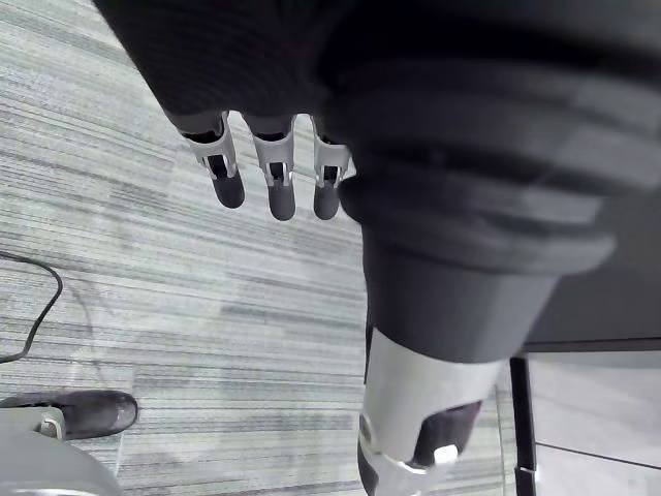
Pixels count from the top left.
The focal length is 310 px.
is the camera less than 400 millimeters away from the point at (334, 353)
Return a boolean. false
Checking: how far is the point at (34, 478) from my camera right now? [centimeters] It's about 18.0 centimeters away.
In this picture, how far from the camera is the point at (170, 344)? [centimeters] 58.5 centimeters, roughly.
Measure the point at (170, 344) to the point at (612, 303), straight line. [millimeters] Roughly 726 millimeters in a straight line.
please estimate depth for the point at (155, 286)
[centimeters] Around 59.4 centimeters.
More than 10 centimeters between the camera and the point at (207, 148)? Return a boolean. true
